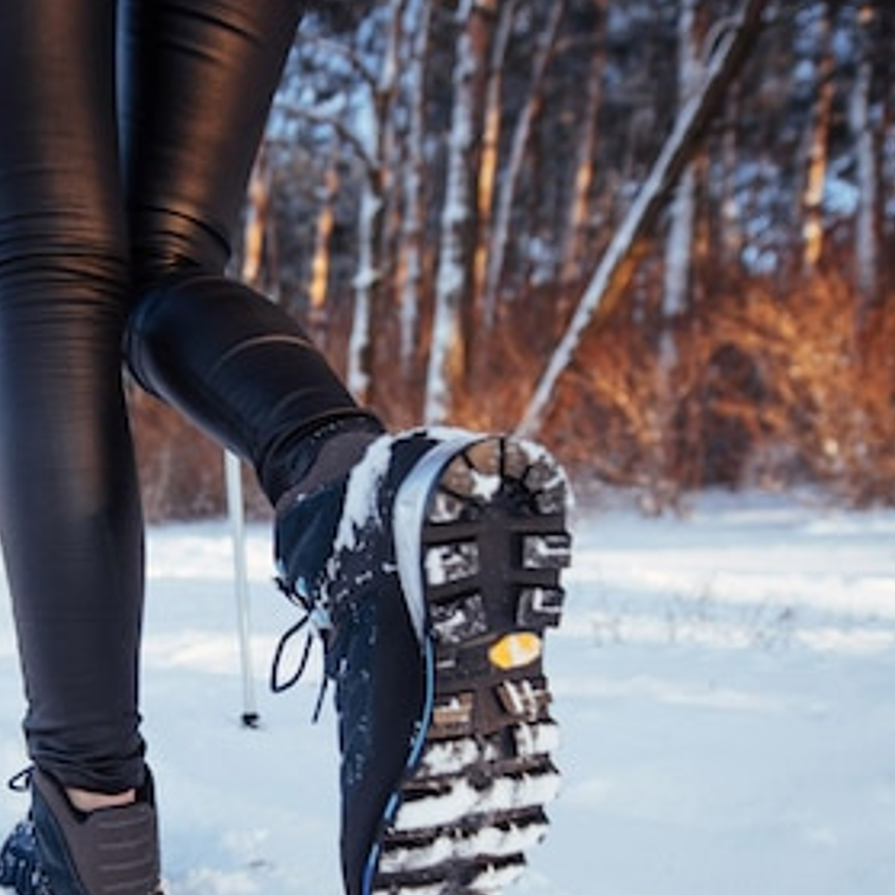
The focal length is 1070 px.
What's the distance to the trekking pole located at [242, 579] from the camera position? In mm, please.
1184 mm.
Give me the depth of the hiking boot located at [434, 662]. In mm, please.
583 mm.
